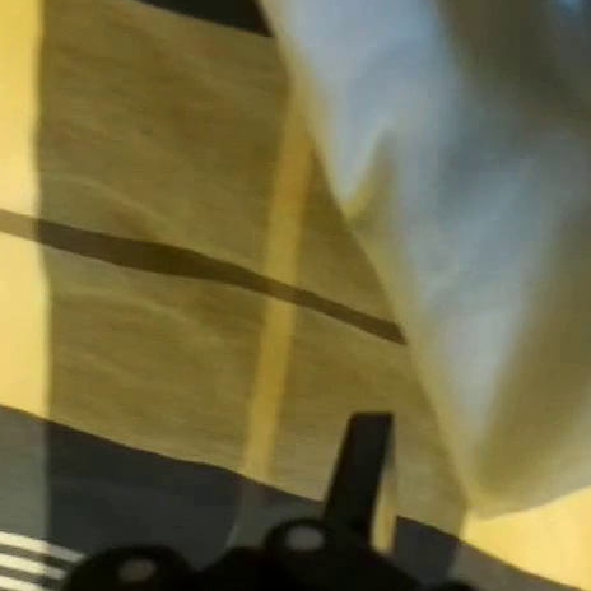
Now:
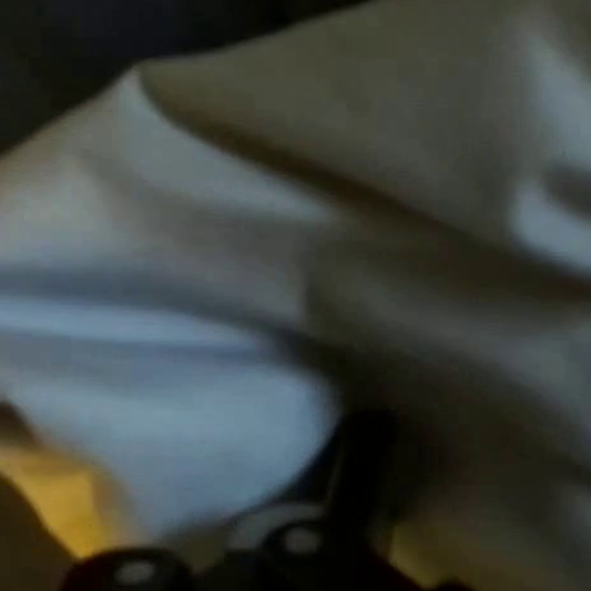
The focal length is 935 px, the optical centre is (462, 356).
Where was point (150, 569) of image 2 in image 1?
on the gripper
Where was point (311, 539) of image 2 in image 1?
on the gripper
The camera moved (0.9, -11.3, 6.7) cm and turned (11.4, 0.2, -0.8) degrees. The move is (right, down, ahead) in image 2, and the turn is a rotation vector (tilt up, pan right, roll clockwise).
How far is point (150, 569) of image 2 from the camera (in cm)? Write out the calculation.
Match in image 1: it moves with the camera, so can't triangulate
Estimated depth ≈ 10.7 cm
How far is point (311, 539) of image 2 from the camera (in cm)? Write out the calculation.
Match in image 1: it moves with the camera, so can't triangulate
Estimated depth ≈ 11.5 cm
